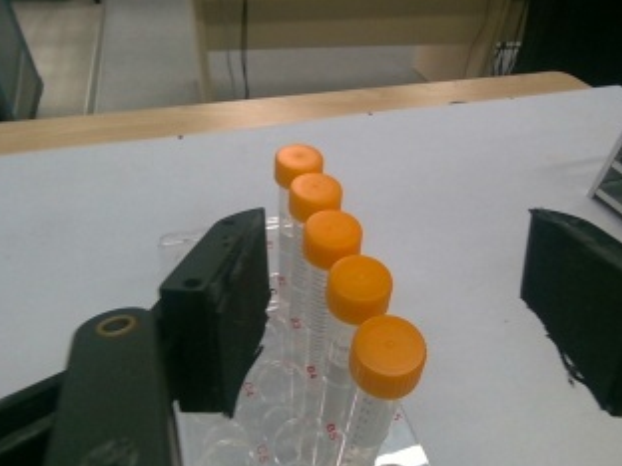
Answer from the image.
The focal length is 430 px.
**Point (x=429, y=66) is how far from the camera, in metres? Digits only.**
2.101

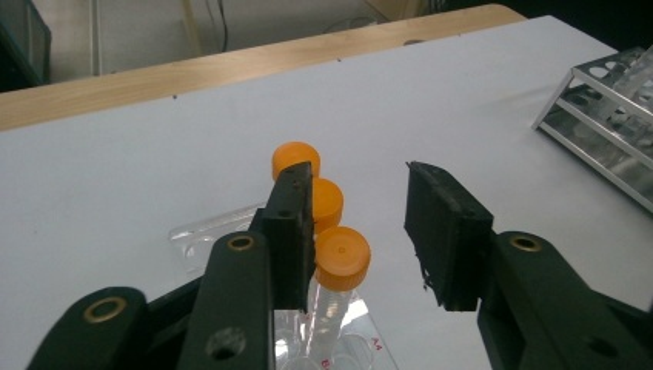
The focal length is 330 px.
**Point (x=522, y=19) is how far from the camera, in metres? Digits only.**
0.571

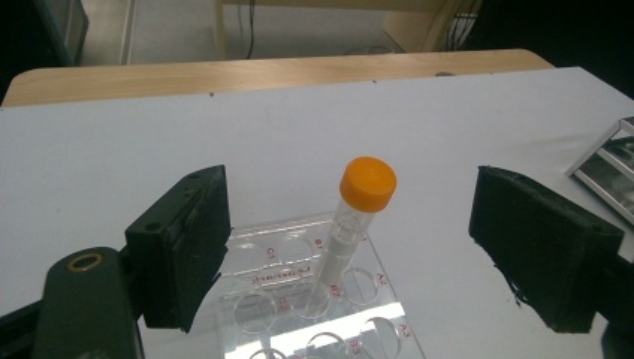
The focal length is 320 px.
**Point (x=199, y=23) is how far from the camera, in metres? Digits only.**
1.948

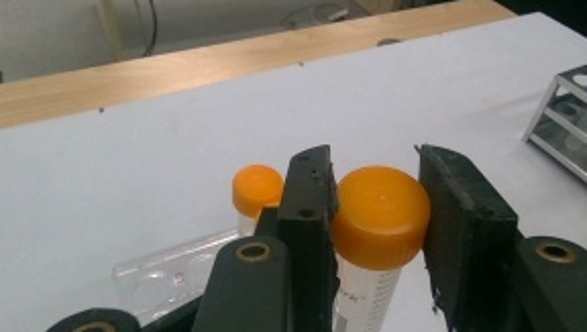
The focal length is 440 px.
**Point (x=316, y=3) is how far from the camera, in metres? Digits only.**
2.126

